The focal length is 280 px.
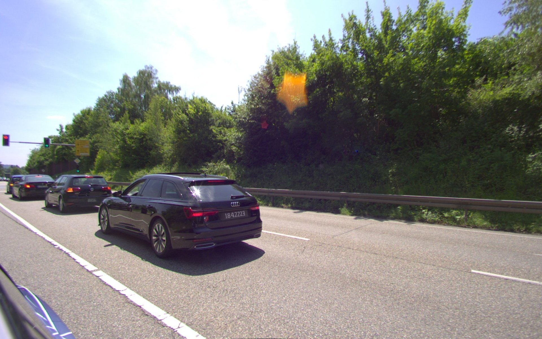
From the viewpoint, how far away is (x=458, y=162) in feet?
37.6

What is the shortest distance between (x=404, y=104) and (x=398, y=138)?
2.33 metres

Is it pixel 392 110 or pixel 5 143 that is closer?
pixel 392 110

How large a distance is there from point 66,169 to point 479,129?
241 feet

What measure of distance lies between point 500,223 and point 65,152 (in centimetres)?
7859

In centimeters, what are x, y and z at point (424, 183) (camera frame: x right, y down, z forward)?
(624, 58, 1111)

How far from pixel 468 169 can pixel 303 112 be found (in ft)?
29.3

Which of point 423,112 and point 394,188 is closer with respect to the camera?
point 394,188

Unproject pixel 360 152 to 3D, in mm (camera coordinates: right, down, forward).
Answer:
(4613, -790, 13944)

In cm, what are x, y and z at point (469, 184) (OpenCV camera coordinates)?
(729, 57, 1015)

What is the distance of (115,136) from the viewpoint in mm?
41871

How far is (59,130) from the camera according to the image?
67165 millimetres

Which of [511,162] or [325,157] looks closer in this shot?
[511,162]

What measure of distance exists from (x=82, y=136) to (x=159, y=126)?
3311 cm

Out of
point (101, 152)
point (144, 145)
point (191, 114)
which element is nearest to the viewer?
point (191, 114)

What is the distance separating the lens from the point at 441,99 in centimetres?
1269

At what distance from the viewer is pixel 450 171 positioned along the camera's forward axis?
36.0ft

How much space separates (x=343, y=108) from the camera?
563 inches

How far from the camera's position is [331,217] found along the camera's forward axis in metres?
10.2

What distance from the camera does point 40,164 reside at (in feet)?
230

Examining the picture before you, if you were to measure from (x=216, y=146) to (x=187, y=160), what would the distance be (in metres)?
4.93

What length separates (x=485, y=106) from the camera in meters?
13.1

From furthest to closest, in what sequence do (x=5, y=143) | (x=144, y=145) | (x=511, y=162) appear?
(x=5, y=143) > (x=144, y=145) > (x=511, y=162)
